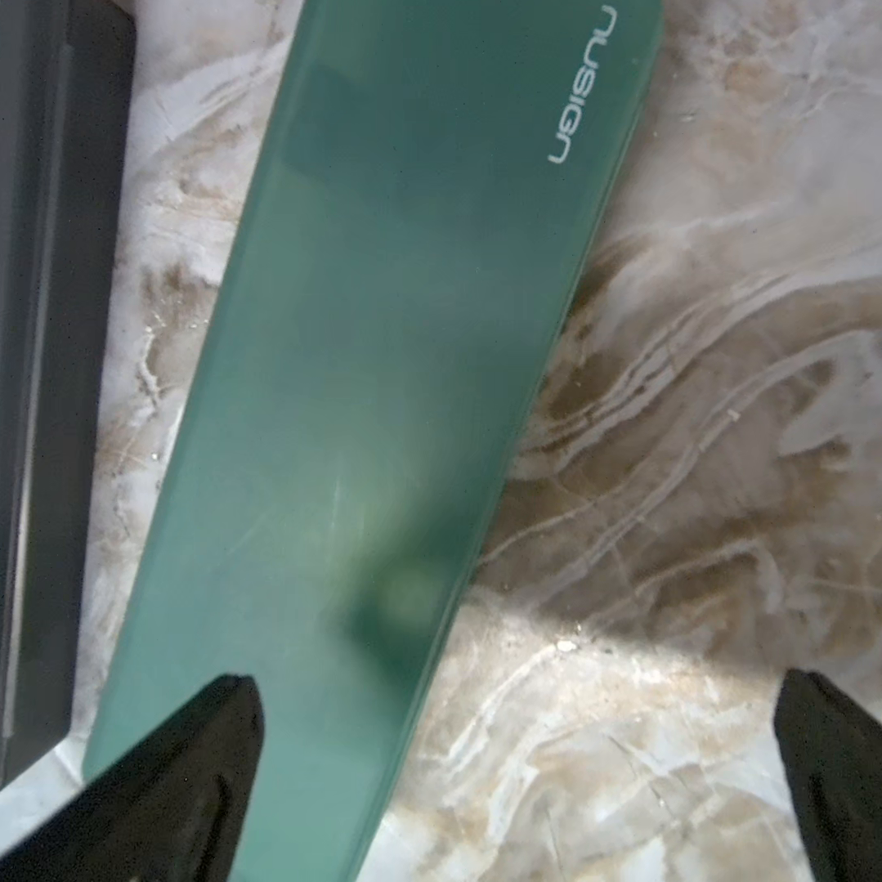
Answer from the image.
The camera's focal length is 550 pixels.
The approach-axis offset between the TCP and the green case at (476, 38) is 0.057 meters.
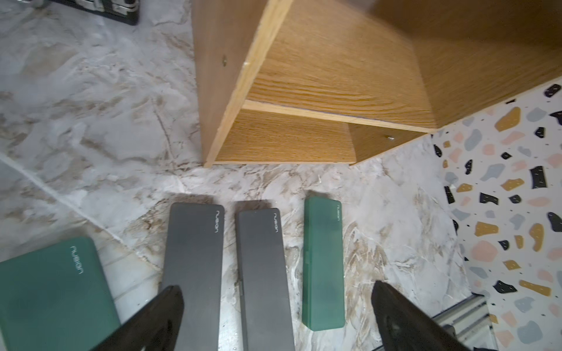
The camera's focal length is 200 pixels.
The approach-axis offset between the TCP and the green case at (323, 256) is 0.180 meters.
